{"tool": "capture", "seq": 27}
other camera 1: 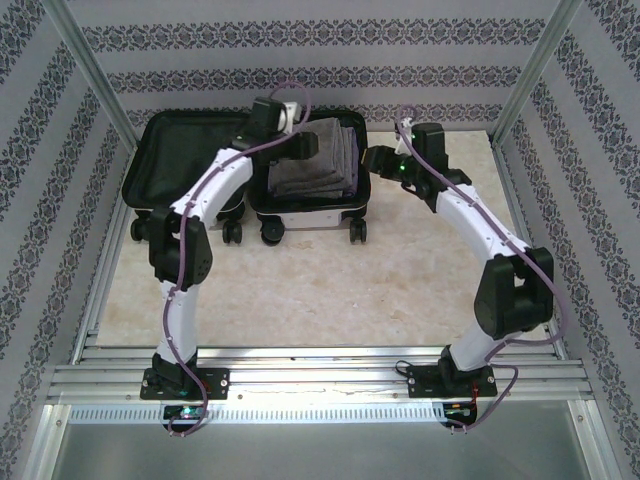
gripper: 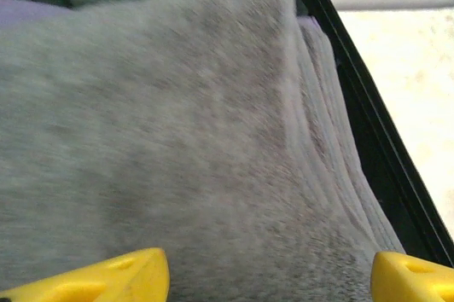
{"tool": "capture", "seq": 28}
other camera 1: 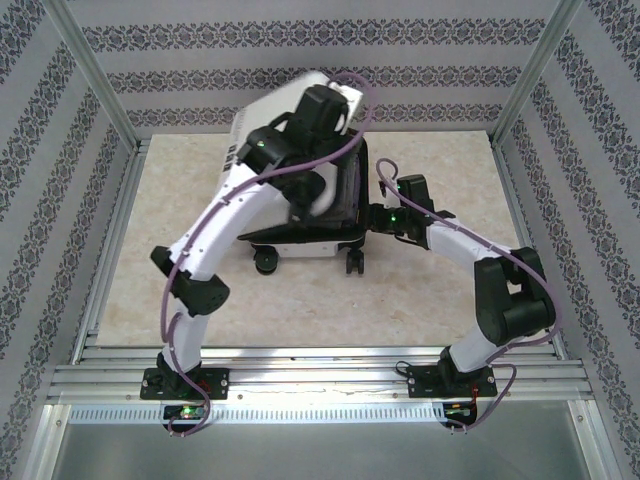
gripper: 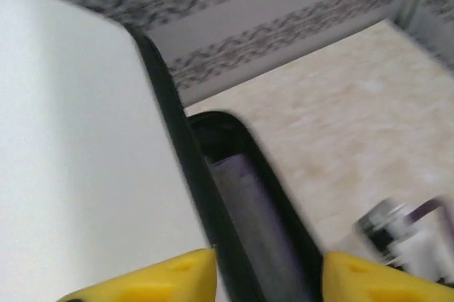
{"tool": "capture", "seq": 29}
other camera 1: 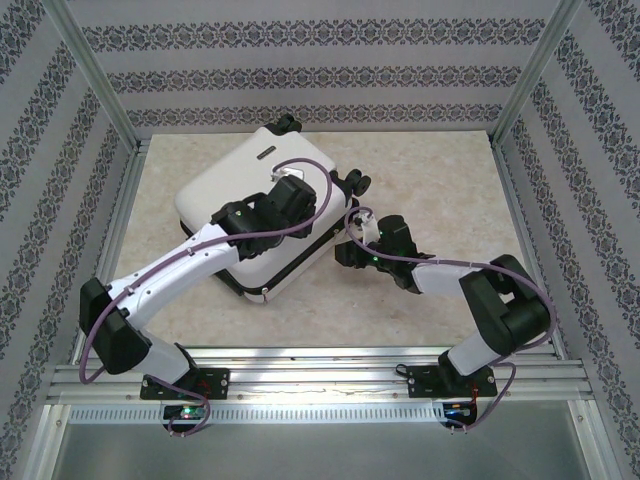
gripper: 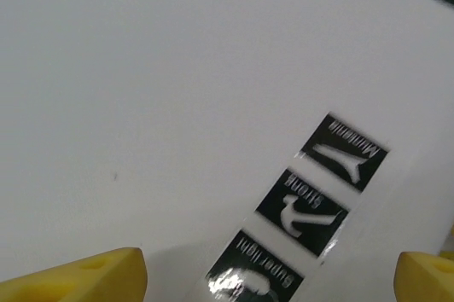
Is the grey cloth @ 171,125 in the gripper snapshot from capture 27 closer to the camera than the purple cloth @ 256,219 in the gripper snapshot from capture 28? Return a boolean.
true
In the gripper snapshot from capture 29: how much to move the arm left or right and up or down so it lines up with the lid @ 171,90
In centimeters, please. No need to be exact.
left 4 cm and up 3 cm
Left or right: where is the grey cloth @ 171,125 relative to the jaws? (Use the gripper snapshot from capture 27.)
left
